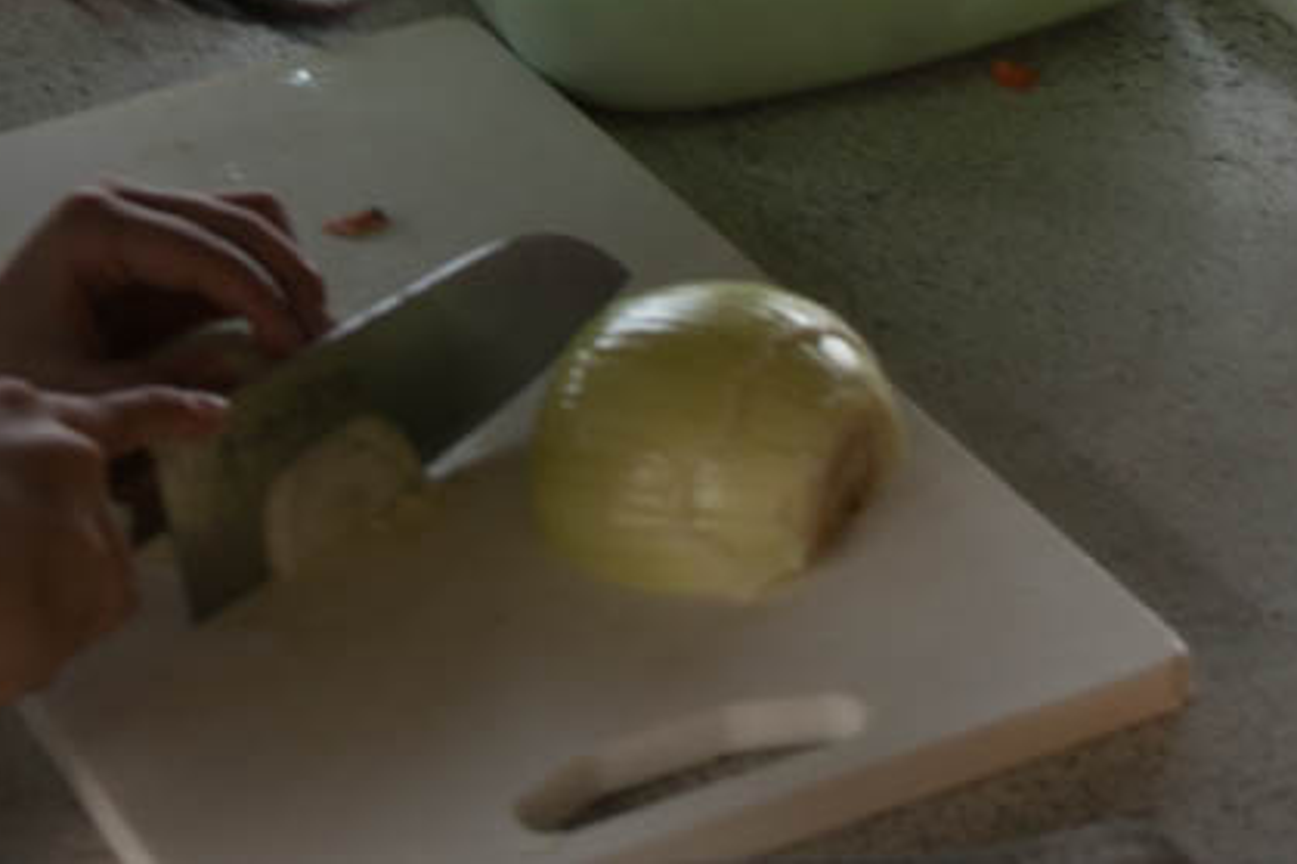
Prompt: Which one is more distant from the lens: the onion on cutting board at (x=710, y=438) or point (x=1060, y=97)? Reply in plain English.
Response: Looks like point (x=1060, y=97).

Prompt: Which one is more distant from the lens: point (x=1035, y=571) or point (x=899, y=44)? Reply in plain English.
Response: Looks like point (x=899, y=44).

Prompt: Depth of point (x=1032, y=125) from the viewer? Reply in plain English.
Response: Close to 4.8 ft.

Prompt: Checking: how far is point (x=899, y=44) from the onion on cutting board at (x=710, y=438)? Reply in plain English.
Response: Looks like 0.9 ft.

